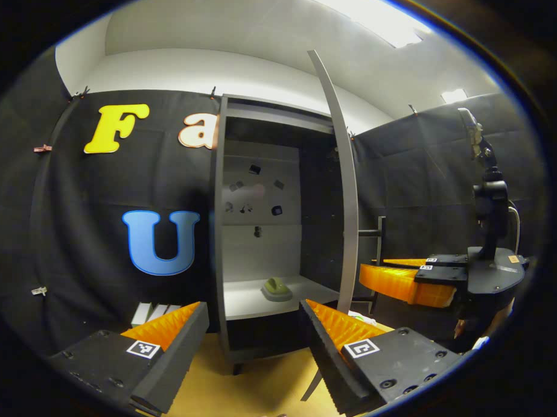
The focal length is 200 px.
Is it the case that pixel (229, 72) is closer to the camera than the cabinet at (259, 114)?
No
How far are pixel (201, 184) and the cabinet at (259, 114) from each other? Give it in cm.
51.1 cm
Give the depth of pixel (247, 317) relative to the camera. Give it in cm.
40.1 cm
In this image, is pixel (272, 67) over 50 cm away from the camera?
Yes
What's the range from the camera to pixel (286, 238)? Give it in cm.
78.4 cm
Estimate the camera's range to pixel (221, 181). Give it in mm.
408 mm
